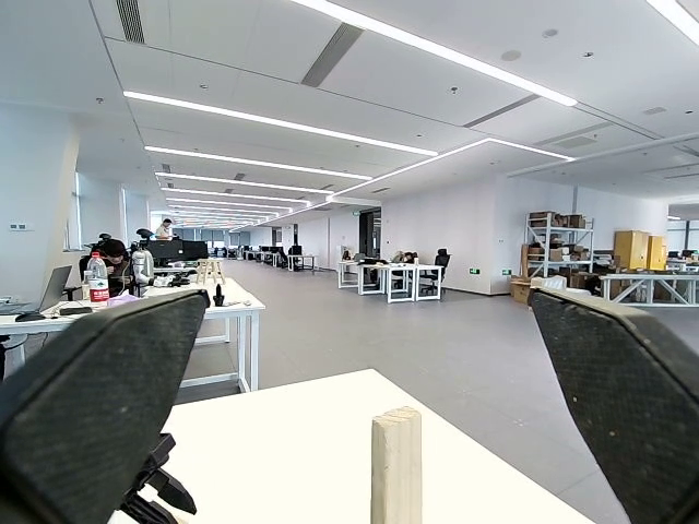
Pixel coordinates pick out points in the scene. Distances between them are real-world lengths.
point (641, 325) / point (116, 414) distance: 3.9in
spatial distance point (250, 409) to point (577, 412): 29.8in
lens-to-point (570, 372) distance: 3.1in
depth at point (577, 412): 3.1in
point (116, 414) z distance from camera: 2.4in
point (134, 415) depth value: 2.6in
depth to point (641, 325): 2.4in
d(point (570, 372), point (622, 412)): 0.6in
